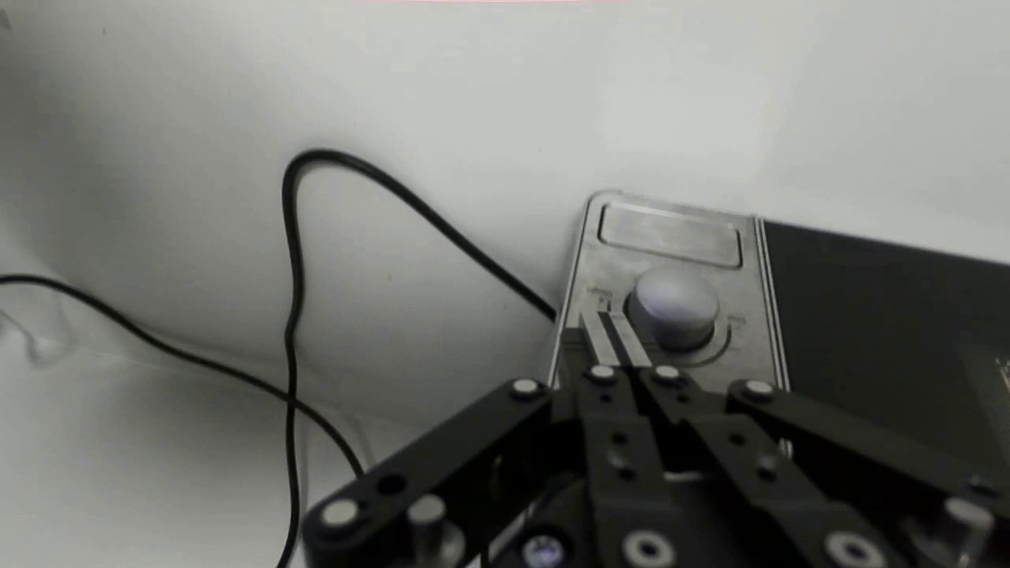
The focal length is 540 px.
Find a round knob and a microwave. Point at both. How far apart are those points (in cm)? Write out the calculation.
Round knob: pixel (674, 307), depth ≈ 19.1 cm
Microwave: pixel (875, 331), depth ≈ 20.4 cm
Difference across the image ≈ 8.1 cm
Depth difference = 20.4 − 19.1 = 1.3 cm
Straight-line distance = √(difference across the image² + depth difference²) = √(8.1² + 1.3²) = 8.2 cm
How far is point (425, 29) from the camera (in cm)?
23.9
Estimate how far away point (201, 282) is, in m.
0.422
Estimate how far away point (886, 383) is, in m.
0.189
